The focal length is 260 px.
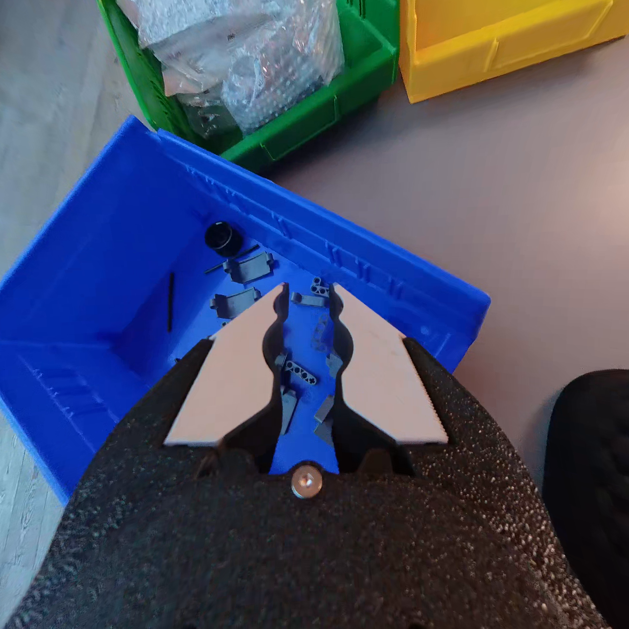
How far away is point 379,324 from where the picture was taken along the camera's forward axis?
0.340 ft

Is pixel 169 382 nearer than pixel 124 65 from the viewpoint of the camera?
Yes

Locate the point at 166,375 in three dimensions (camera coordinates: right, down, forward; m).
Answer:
(-0.045, 0.019, 0.081)

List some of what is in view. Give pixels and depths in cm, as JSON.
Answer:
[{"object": "green bin", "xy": [306, 115], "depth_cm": 23.3}, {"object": "grey curved panel", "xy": [250, 267], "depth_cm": 26.4}, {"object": "grey holed beam", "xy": [301, 371], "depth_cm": 22.7}, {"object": "thin black axle", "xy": [170, 301], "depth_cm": 27.9}, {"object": "black wheel", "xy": [223, 238], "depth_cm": 26.9}, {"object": "yellow bin", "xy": [493, 51], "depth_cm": 21.1}]

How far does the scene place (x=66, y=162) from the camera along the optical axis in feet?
4.875

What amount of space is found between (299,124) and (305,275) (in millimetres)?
135

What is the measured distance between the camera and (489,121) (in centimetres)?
24.6

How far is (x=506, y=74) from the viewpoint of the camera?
0.251 metres

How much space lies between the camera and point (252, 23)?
0.839 feet

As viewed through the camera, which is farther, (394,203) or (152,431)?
(394,203)

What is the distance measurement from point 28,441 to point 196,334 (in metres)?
0.132

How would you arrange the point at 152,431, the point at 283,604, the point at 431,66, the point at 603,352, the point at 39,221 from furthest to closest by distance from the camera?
the point at 39,221 > the point at 431,66 > the point at 603,352 > the point at 152,431 > the point at 283,604

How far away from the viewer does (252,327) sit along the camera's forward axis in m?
0.101

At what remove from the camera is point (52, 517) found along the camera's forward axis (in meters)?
1.074

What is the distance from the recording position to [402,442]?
0.207 feet

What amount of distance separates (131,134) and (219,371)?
22.8 centimetres

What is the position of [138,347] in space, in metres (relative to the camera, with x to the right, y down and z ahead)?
(-0.184, 0.035, 0.277)

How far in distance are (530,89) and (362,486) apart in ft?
1.183
